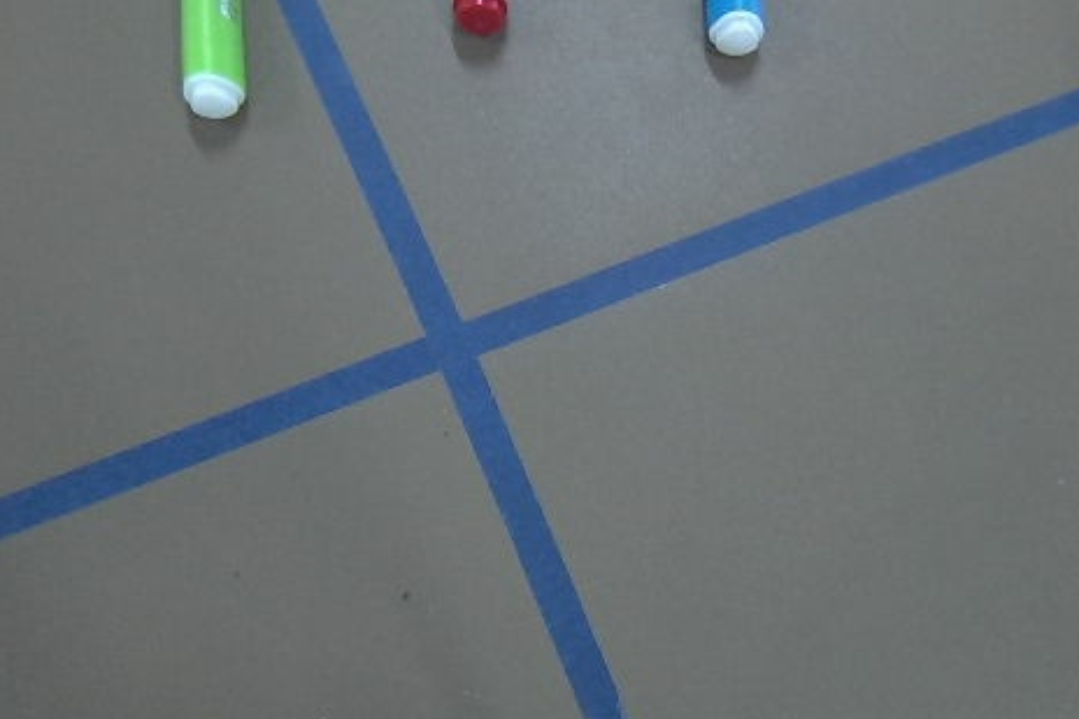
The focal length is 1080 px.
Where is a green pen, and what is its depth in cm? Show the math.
Location: (222, 22)
Edges: (183, 13), (241, 11)
Size in the image = sqrt((241 - 183)^2 + (13 - 11)^2) = 58 px
Real size: about 1.5 cm
Depth = focal length * real size / size in the image = 1080 * 1.5 / 58 = 27.9 cm
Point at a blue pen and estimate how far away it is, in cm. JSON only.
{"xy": [745, 1], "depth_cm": 29.9}
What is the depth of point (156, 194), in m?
0.29
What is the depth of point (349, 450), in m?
0.27
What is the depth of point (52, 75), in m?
0.29
